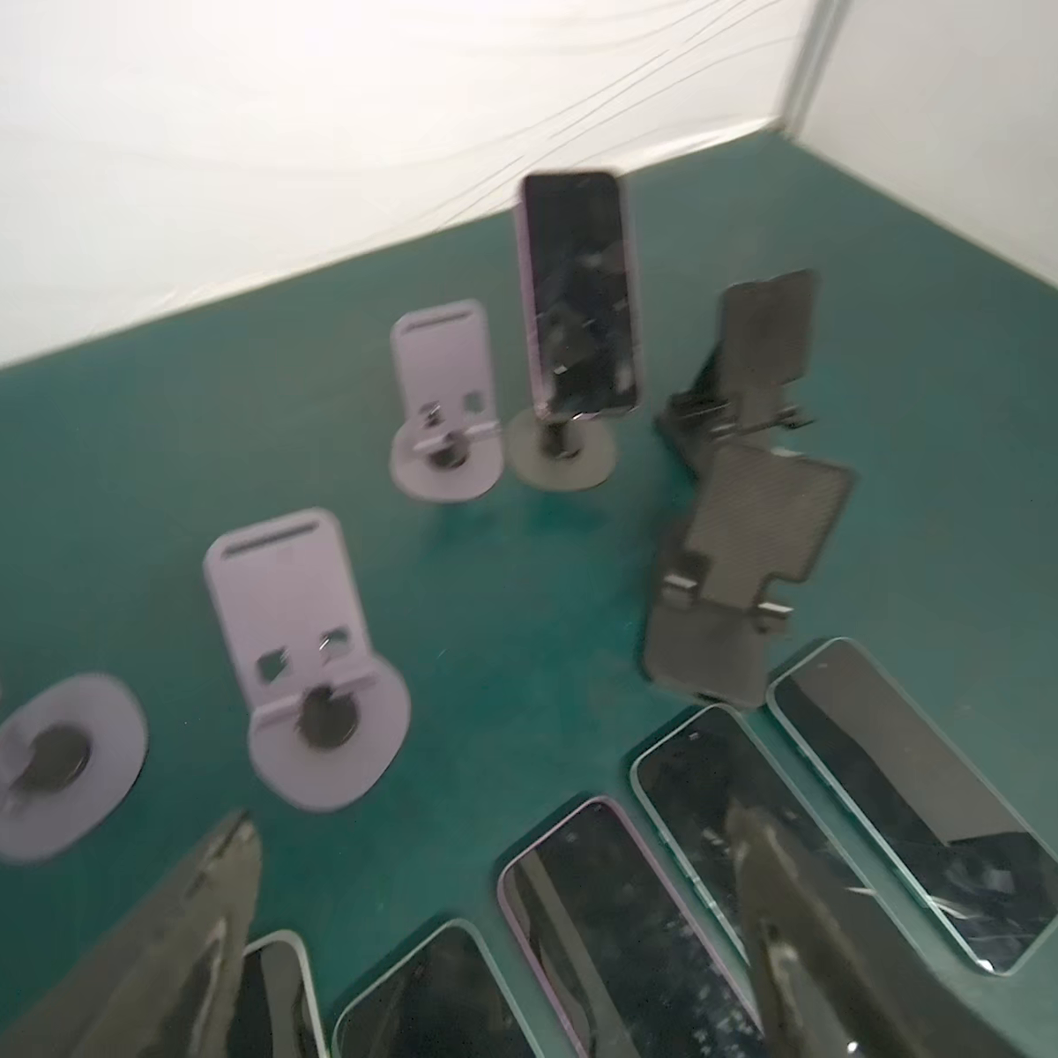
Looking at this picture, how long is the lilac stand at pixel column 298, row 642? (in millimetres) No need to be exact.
149 millimeters
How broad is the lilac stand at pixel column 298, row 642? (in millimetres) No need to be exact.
61 millimeters
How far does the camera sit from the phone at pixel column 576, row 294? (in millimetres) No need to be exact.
377 millimeters
